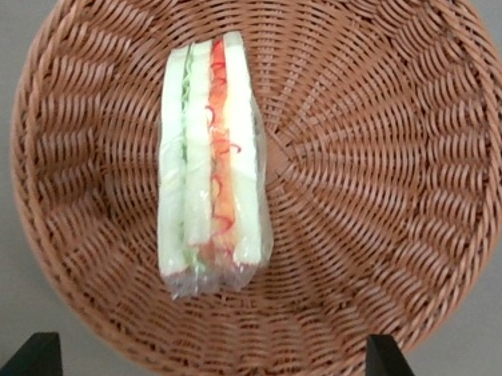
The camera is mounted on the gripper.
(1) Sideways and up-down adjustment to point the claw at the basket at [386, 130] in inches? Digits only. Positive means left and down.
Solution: [-3.8, -2.1]
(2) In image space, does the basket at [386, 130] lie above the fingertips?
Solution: Yes
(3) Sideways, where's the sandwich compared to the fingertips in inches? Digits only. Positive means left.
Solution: 0.4
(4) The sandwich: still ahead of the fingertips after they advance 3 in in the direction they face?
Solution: Yes
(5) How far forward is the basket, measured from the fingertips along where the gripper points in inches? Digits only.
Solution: 7.1
